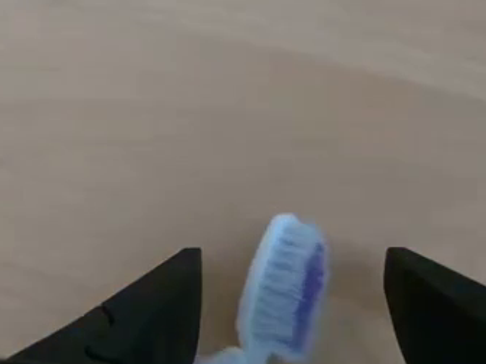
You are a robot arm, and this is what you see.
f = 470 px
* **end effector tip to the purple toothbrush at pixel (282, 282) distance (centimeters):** 0.7
